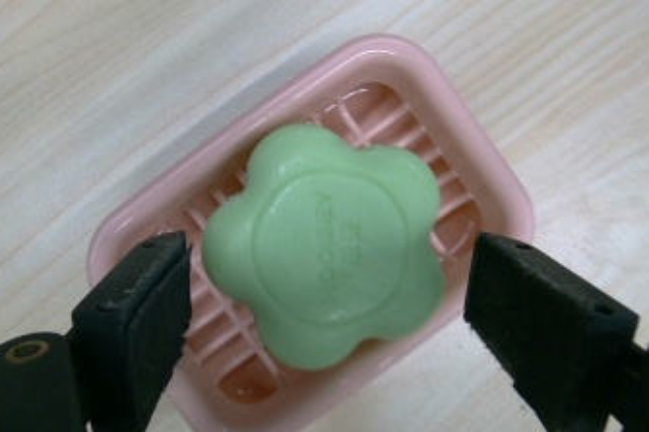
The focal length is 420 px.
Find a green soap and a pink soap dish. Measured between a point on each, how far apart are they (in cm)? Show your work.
Green soap: at (318, 254), depth ≈ 10.4 cm
Pink soap dish: at (376, 93), depth ≈ 14.0 cm
Offset in the image plane ≈ 5.6 cm
Depth offset = 14.0 - 10.4 = 3.6 cm
Distance = √(offset in the image plane² + depth offset²) = √(5.6² + 3.6²) = 6.7 cm
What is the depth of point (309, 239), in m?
0.104
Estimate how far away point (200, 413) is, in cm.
12.3
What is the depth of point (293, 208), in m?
0.103
